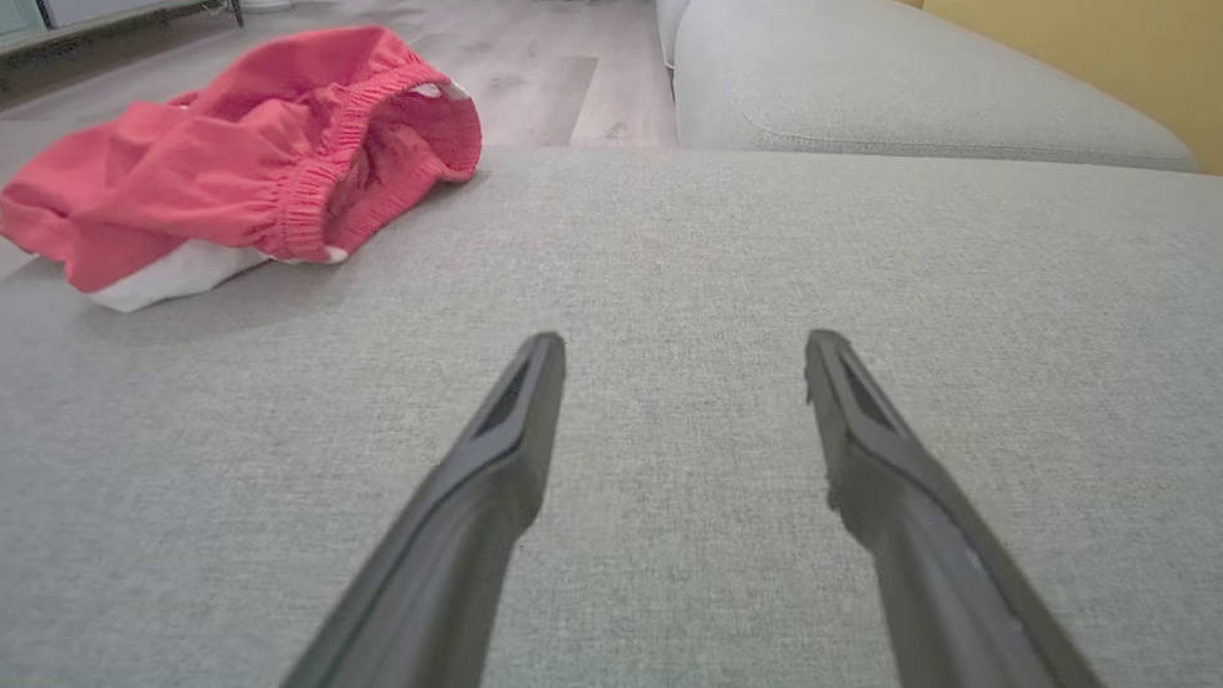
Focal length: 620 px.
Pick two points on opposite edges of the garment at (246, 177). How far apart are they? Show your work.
Real span ≈ 20.7 cm
Endpoints: (63, 262), (453, 83)
Span in pixels = √((453 − 63)² + (262 − 83)²) = 429 px
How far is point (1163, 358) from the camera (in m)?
0.257
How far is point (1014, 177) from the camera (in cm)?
43.0
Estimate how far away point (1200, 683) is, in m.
0.161
